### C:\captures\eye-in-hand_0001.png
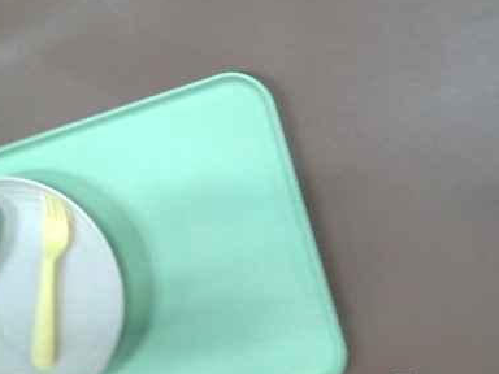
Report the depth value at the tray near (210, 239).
The tray near (210, 239) sits about 41.4 cm away.
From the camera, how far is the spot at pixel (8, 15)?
Depth: 43.4 cm.
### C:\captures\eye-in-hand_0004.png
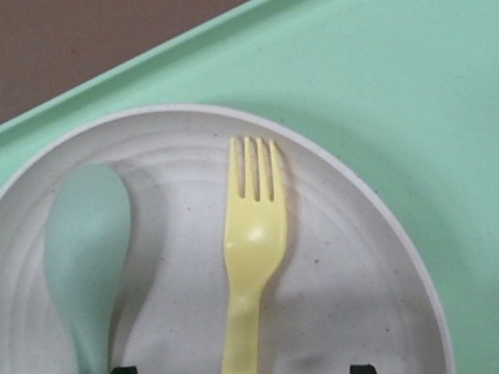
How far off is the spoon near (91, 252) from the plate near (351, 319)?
It's about 10.1 cm.
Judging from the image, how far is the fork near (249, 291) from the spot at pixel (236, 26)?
Around 10.3 cm.
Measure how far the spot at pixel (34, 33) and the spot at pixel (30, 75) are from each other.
Around 1.9 cm.
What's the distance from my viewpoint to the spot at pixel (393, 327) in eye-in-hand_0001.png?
About 39.4 cm.
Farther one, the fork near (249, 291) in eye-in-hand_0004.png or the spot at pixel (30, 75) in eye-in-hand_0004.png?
The spot at pixel (30, 75) in eye-in-hand_0004.png sits farther back.
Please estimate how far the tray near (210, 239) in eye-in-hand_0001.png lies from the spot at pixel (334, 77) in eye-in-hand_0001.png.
I get 16.3 cm.
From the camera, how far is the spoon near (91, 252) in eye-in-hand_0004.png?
Maybe 19.2 cm.
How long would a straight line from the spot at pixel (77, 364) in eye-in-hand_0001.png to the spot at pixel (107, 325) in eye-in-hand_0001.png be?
4.4 cm or so.
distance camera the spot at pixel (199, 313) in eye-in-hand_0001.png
Roughly 42.2 cm from the viewpoint.
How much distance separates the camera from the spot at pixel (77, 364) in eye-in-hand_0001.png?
Around 43.5 cm.
